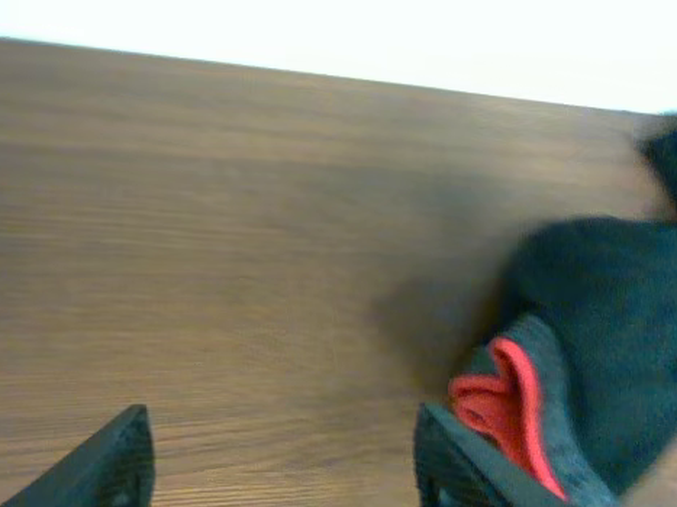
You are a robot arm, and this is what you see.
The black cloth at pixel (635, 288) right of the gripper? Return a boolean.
True
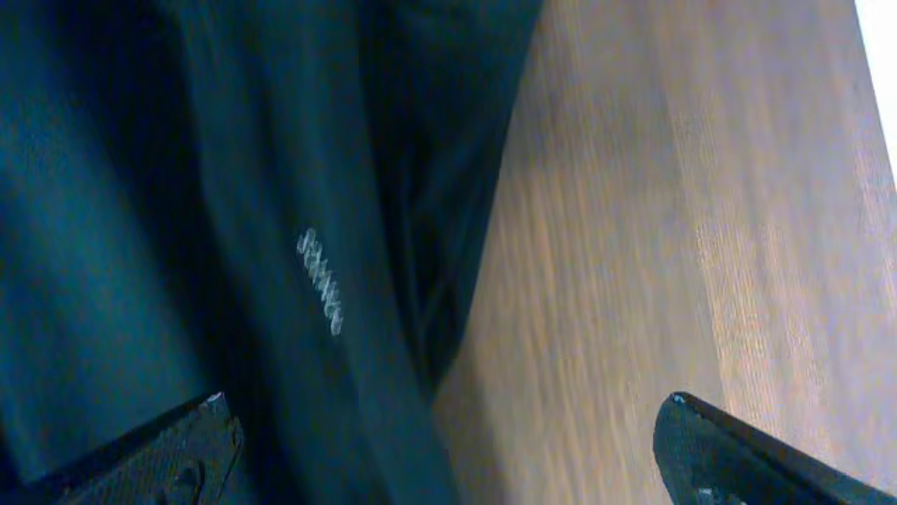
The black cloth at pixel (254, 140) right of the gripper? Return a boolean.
False
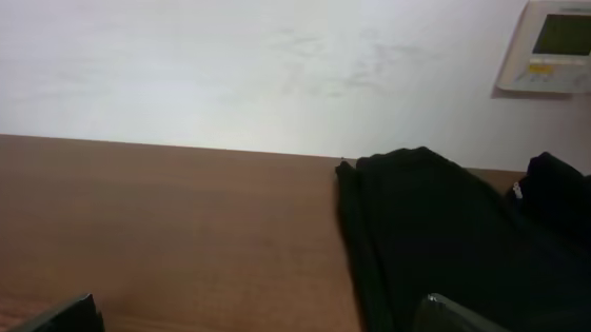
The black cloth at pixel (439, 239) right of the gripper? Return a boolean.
True
